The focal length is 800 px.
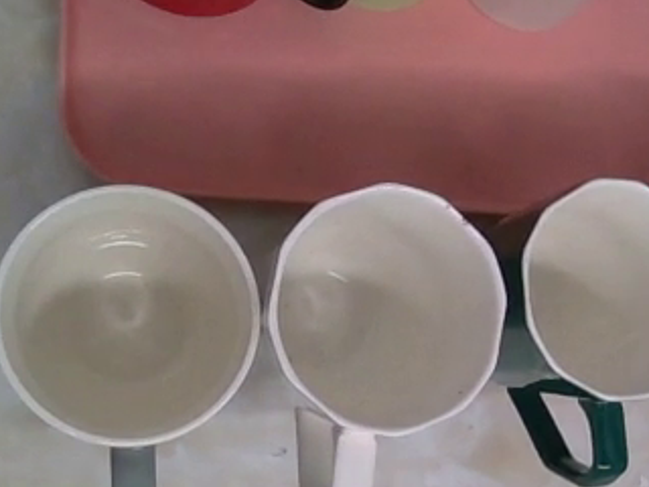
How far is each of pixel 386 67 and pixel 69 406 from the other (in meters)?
0.225

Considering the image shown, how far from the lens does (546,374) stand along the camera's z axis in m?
0.285

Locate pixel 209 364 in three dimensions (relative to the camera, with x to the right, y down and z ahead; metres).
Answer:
(-0.042, 0.045, 0.300)

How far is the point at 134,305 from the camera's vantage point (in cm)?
34.7

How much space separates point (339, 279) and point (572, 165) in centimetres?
14.6

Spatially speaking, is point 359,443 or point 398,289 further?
point 398,289

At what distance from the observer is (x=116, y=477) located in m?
0.260

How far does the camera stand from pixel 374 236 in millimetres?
312

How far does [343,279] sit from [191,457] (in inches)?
4.08

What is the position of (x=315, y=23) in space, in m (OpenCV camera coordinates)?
(-0.003, -0.103, 0.391)

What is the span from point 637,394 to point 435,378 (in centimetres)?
7.5

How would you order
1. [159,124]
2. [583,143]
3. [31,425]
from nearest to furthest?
[31,425] < [159,124] < [583,143]

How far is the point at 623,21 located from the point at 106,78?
0.894 feet

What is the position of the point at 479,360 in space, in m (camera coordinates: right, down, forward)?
(0.055, 0.041, 0.275)

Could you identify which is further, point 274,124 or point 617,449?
point 274,124

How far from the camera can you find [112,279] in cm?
34.3

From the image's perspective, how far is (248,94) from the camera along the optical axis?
0.378 metres

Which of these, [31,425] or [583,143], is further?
[583,143]

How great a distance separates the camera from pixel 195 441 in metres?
0.351

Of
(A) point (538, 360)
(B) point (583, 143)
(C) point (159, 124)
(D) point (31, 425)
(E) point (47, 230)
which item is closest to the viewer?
(E) point (47, 230)

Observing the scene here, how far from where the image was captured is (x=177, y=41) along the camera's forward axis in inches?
14.69

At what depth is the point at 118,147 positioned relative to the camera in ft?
1.179

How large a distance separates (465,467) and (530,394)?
5.8 centimetres
